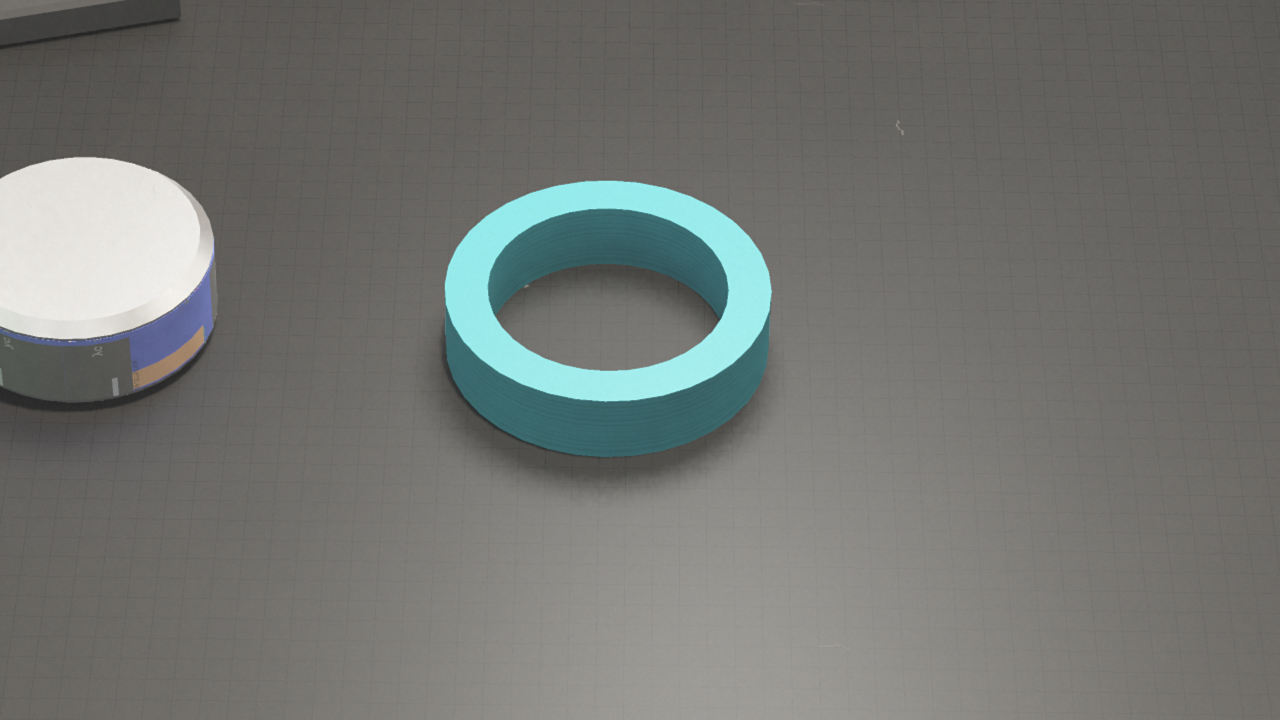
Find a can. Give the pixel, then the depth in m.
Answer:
(100, 279), 1.430 m

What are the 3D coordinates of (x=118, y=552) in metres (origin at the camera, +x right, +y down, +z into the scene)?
(-0.158, 0.058, 1.393)

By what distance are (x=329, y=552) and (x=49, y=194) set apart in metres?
0.16

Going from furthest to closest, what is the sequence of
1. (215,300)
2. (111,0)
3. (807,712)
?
(111,0) → (215,300) → (807,712)

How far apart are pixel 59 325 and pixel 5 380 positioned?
3.2 cm

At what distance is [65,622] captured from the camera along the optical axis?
1.37 m

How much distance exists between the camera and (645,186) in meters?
1.48

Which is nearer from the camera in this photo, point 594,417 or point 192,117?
point 594,417

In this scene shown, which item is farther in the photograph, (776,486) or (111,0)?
(111,0)

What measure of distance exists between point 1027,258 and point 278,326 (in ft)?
0.80

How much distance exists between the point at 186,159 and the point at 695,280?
179 mm

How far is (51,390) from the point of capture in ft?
4.70

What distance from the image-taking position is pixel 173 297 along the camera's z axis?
142.8 cm

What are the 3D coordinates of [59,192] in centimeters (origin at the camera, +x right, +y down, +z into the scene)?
(-18.4, -5.3, 146.0)

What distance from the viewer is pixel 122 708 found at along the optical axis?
1.35 metres

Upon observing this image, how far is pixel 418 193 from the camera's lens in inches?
59.65

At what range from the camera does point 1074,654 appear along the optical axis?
1.37 metres

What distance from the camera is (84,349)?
1420 millimetres
